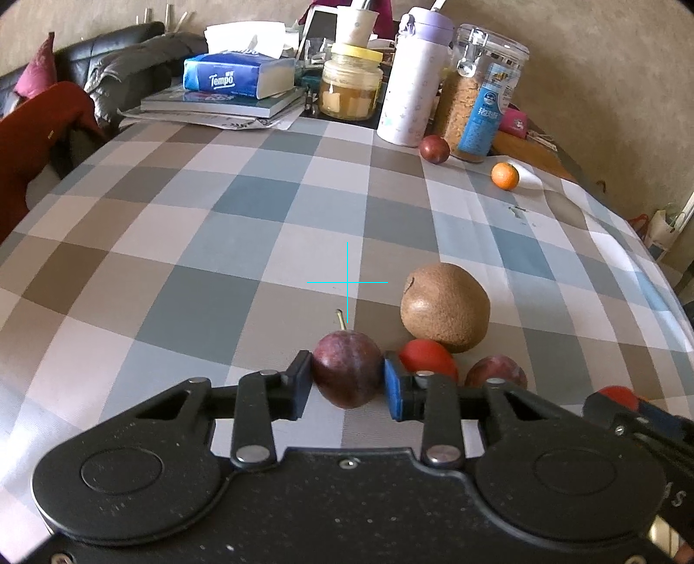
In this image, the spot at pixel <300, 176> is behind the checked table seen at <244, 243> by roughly 8 cm.
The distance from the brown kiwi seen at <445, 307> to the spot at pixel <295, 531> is 14 cm.
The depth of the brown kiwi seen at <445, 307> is 16 cm.
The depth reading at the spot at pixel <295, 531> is 4 cm.
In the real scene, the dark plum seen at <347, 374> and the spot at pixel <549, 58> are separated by 169 cm, point to point.
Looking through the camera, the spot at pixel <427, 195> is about 32 cm away.
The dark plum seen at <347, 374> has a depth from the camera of 13 cm.
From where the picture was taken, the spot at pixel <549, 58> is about 102 cm away.
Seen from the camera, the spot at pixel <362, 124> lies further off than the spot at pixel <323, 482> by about 38 cm.
